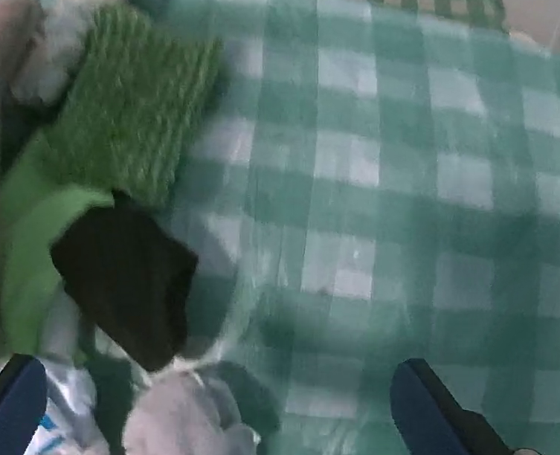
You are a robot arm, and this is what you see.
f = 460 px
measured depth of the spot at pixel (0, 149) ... 23.5 cm
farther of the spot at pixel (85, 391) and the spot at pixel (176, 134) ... the spot at pixel (176, 134)
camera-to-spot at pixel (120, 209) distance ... 19.3 cm
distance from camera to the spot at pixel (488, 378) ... 21.9 cm
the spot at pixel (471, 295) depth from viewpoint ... 23.0 cm
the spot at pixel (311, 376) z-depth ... 21.5 cm
